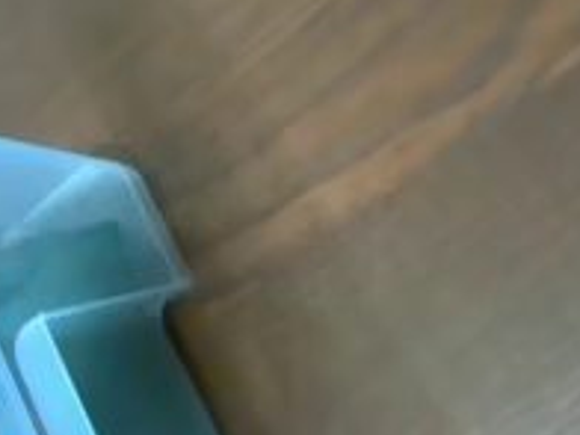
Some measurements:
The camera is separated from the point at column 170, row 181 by 41 centimeters.
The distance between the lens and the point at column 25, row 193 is 36 centimeters.
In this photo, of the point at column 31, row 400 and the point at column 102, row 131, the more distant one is the point at column 102, row 131.
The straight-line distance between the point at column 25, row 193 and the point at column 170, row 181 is 7 centimeters.
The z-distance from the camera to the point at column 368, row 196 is 37 centimeters.
